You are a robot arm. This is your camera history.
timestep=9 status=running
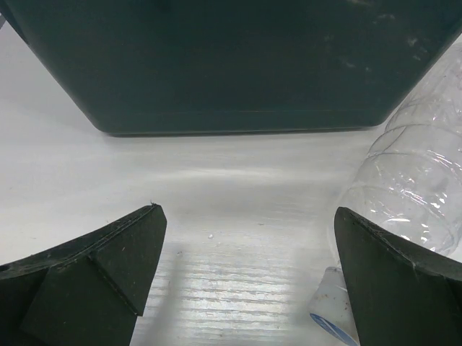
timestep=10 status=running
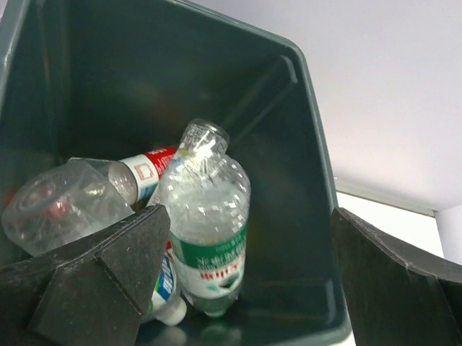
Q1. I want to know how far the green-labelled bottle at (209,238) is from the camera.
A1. About 0.223 meters

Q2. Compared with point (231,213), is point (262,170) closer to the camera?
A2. No

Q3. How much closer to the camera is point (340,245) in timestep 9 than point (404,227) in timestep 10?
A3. 0.734 meters

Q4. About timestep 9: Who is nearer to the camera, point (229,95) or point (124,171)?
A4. Point (229,95)

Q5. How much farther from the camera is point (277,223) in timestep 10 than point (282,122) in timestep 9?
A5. 0.148 meters

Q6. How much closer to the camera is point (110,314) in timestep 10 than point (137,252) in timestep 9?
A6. 0.024 meters

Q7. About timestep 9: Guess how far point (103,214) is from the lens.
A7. About 0.200 meters

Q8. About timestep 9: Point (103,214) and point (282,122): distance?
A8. About 0.129 meters

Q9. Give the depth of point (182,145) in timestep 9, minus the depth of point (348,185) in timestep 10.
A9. -0.602 meters

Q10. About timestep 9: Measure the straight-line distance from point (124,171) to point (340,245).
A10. About 0.147 meters

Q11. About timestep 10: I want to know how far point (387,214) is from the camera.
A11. About 0.854 meters

